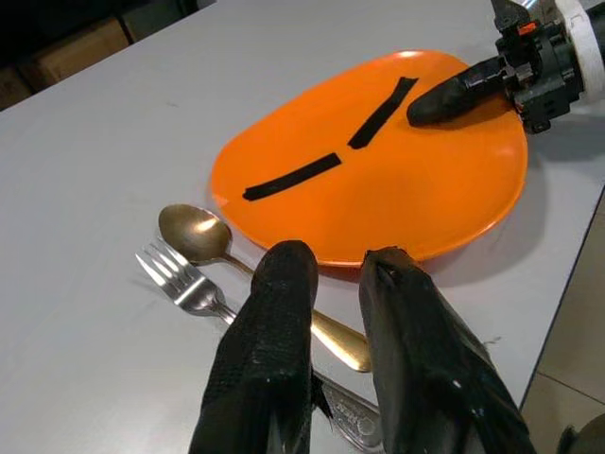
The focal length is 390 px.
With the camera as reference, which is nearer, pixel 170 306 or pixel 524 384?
pixel 524 384

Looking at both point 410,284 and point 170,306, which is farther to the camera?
point 170,306

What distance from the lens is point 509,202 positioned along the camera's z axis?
21.2 centimetres

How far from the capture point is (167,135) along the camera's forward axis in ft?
1.29

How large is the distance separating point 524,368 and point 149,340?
0.20 metres

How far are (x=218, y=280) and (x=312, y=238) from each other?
0.222 feet

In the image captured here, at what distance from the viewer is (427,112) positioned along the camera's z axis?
287 millimetres

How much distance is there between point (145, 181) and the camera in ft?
1.13

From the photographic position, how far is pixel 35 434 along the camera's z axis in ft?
0.67

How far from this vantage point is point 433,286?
0.246 ft

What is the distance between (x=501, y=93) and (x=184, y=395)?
27.7 centimetres

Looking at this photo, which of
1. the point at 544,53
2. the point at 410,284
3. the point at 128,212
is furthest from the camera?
the point at 128,212

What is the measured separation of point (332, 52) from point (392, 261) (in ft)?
1.40

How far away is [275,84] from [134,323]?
293 mm

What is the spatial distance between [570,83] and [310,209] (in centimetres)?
18.0

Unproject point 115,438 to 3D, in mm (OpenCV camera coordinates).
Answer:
(-97, 108, 195)

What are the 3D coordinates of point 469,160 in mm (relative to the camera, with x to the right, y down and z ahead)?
(109, -44, 261)

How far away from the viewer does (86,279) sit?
0.27 meters

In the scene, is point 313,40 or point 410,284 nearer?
point 410,284

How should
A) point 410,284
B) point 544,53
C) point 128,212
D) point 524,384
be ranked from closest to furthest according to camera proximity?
point 410,284, point 524,384, point 544,53, point 128,212

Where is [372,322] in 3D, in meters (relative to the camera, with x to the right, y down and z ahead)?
(0.014, 0.021, 0.084)

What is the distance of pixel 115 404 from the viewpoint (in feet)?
0.68

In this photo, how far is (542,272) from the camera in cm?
22.0
